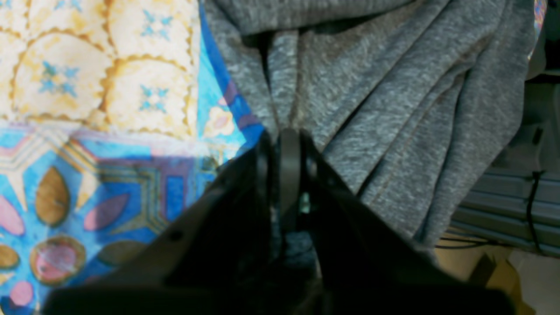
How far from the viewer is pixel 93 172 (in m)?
0.074

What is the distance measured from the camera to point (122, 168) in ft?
0.255

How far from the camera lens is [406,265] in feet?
0.180

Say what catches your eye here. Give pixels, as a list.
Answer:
- cloth [87, 175]
- shirt [393, 88]

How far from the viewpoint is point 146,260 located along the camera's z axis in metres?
0.054
